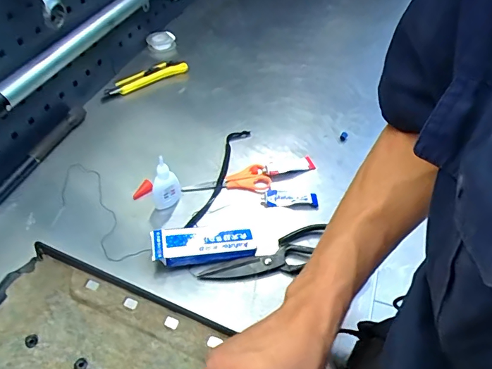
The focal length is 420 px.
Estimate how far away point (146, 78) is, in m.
0.810
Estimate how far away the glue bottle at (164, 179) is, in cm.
57.4
